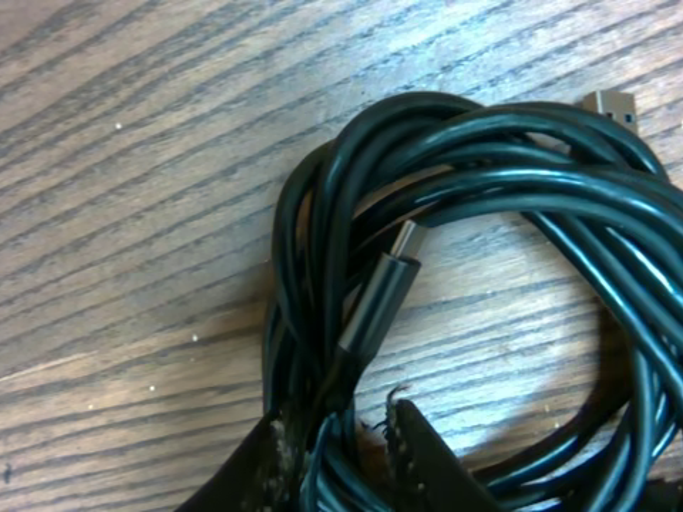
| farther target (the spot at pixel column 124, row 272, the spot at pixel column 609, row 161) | spot at pixel column 124, row 272 |
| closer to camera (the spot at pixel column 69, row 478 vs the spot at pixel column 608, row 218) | spot at pixel column 608, row 218 |
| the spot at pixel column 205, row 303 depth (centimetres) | 12 |
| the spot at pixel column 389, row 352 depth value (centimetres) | 12 |
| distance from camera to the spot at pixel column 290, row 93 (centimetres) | 12 |
